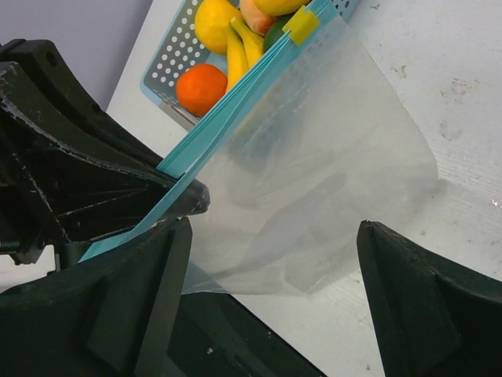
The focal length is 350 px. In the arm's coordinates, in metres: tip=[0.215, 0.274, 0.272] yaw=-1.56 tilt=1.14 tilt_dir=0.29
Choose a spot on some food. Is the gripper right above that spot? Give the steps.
Food: at (215, 14)
Where the gripper would land: (403, 239)
Gap right in the picture ≈ -0.208 m
Gap up in the picture ≈ 0.301 m
Picture right, in the arm's axes = (cos(yaw), sin(yaw)) = (cos(-1.56), sin(-1.56)) = (0.011, -1.000)
Picture up, in the arm's axes = (-sin(yaw), cos(yaw)) = (1.000, 0.011)
Move = gap right × picture right + gap up × picture up = -0.208 × (0.011, -1.000) + 0.301 × (1.000, 0.011) = (0.299, 0.211) m
Goal = tip + move = (0.215, 0.274) + (0.299, 0.211) = (0.514, 0.485) m
Length of the move = √(0.299² + 0.211²) = 0.366 m
Lined up (within 0.02 m)? 0.366 ≥ 0.02, so no
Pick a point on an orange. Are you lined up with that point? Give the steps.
Orange: at (202, 81)
Where the gripper would land: (403, 239)
Gap right in the picture ≈ -0.232 m
Gap up in the picture ≈ 0.213 m
Picture right, in the arm's axes = (cos(yaw), sin(yaw)) = (cos(-1.56), sin(-1.56)) = (0.011, -1.000)
Picture up, in the arm's axes = (-sin(yaw), cos(yaw)) = (1.000, 0.011)
Move = gap right × picture right + gap up × picture up = -0.232 × (0.011, -1.000) + 0.213 × (1.000, 0.011) = (0.210, 0.234) m
Goal = tip + move = (0.215, 0.274) + (0.210, 0.234) = (0.425, 0.508) m
Length of the move = √(0.210² + 0.234²) = 0.314 m
Lined up (within 0.02 m)? 0.314 ≥ 0.02, so no
